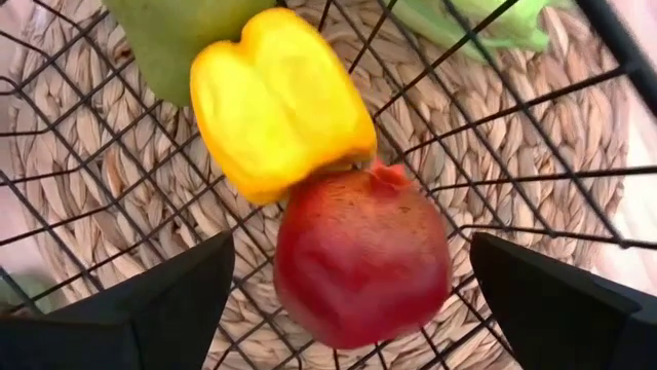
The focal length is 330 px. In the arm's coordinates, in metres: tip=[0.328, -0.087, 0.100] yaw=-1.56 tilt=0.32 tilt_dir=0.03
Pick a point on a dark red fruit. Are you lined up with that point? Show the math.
Dark red fruit: at (358, 256)
Spot straight below the gripper: (357, 242)
Gap right in the picture ≈ 0.000 m
Gap up in the picture ≈ -0.005 m
Picture right, in the arm's axes = (cos(yaw), sin(yaw)) = (cos(-1.56), sin(-1.56)) = (0.011, -1.000)
Picture up, in the arm's axes = (-sin(yaw), cos(yaw)) = (1.000, 0.011)
Move = gap right × picture right + gap up × picture up = 0.000 × (0.011, -1.000) + (-0.005) × (1.000, 0.011) = (-0.005, 0.000) m
New position = tip + move = (0.328, -0.087) + (-0.005, 0.000) = (0.323, -0.087) m
Length of the move = √((-0.005)² + 0.000²) = 0.005 m
Lined up (within 0.02 m)? 0.005 < 0.02, so yes
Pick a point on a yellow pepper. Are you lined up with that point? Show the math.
Yellow pepper: at (277, 98)
Spot straight below the gripper: (357, 242)
Gap right in the picture ≈ -0.027 m
Gap up in the picture ≈ 0.049 m
Picture right, in the arm's axes = (cos(yaw), sin(yaw)) = (cos(-1.56), sin(-1.56)) = (0.011, -1.000)
Picture up, in the arm's axes = (-sin(yaw), cos(yaw)) = (1.000, 0.011)
Move = gap right × picture right + gap up × picture up = -0.027 × (0.011, -1.000) + 0.049 × (1.000, 0.011) = (0.049, 0.028) m
New position = tip + move = (0.328, -0.087) + (0.049, 0.028) = (0.377, -0.059) m
Length of the move = √(0.049² + 0.028²) = 0.056 m
Lined up (within 0.02 m)? 0.056 ≥ 0.02, so no
